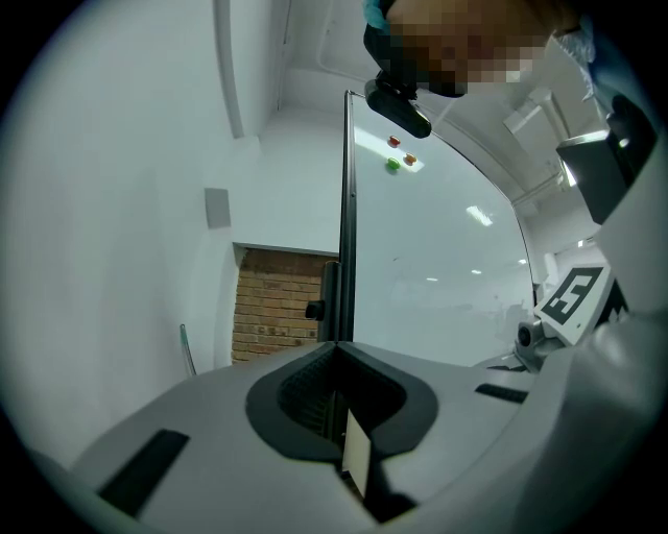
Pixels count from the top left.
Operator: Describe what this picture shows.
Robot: A fisheye view from a gripper shows a room with a whiteboard in a dark frame, white walls, a patch of brick wall, and part of a person with a blurred face at the top.
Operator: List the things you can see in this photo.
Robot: A whiteboard, small colored magnets, a brick wall, white walls, a black-and-white marker tag, part of a person, and grey gripper parts.
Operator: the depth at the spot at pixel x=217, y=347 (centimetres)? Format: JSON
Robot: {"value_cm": 67.7}
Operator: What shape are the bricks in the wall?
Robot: Rectangular
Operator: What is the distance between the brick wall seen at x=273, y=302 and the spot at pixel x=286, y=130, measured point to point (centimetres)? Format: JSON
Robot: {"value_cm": 146.5}
